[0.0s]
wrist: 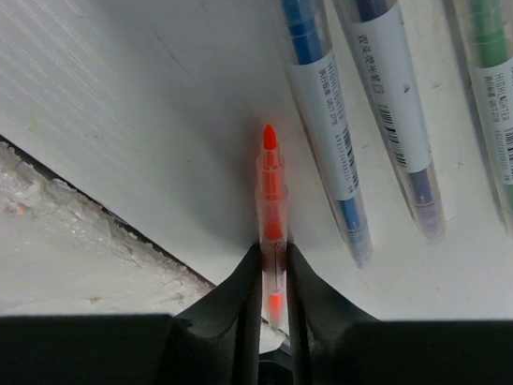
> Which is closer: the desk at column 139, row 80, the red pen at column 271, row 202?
desk
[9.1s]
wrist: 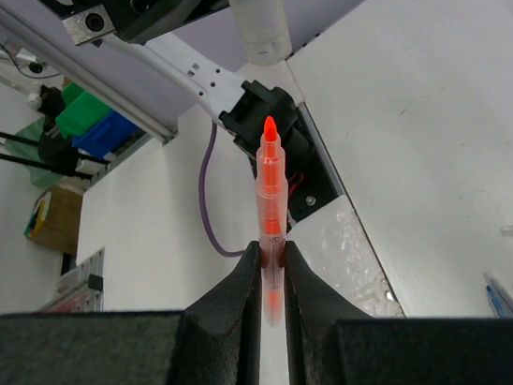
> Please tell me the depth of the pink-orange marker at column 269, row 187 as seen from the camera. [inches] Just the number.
4.4
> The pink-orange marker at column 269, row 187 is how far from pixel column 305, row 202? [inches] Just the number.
15.8
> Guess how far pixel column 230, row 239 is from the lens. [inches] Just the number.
22.7
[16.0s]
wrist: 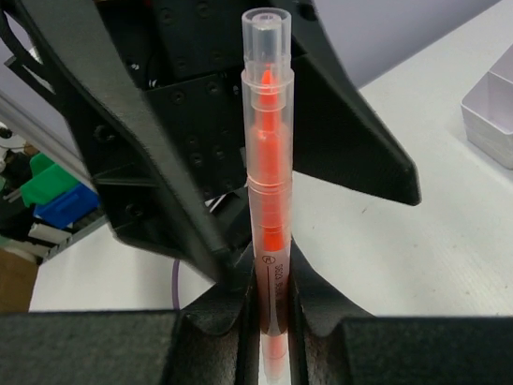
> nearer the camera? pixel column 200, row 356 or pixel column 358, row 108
pixel column 200, row 356
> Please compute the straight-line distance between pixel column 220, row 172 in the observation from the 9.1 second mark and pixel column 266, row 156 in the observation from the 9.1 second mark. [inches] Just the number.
21.9
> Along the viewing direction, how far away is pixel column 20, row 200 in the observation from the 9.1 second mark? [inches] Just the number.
98.8
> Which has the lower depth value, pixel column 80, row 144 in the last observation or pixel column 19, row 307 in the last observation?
pixel column 80, row 144 in the last observation
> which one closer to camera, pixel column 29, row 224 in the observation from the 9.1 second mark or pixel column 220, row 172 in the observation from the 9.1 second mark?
pixel column 220, row 172 in the observation from the 9.1 second mark
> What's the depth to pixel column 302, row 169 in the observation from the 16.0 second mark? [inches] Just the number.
6.3
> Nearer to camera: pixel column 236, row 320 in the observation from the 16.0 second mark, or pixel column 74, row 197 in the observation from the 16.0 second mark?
pixel column 236, row 320 in the observation from the 16.0 second mark
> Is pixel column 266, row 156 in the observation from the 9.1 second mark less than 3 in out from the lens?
no
